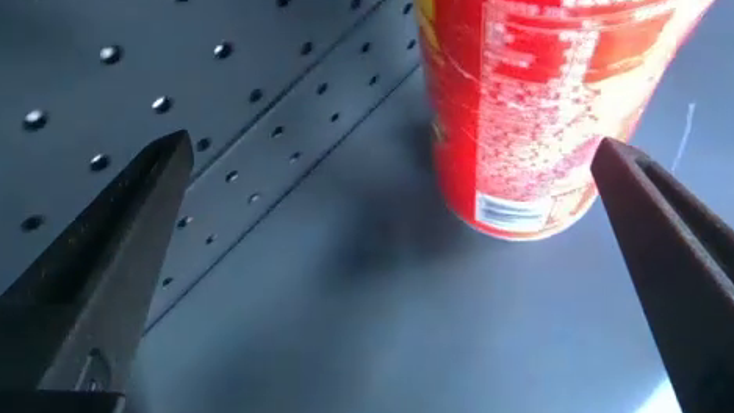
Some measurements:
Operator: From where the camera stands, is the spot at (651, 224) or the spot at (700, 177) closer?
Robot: The spot at (651, 224).
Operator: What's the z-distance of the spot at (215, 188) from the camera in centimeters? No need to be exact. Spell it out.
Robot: Twenty-one centimetres.
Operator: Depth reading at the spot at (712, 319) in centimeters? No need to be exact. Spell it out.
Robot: Nine centimetres.
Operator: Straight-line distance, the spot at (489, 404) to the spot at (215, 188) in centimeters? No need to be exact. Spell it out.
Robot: Thirteen centimetres.
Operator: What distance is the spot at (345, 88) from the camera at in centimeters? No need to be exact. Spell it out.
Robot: Twenty-three centimetres.
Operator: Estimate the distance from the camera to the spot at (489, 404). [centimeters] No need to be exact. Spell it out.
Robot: Twenty centimetres.
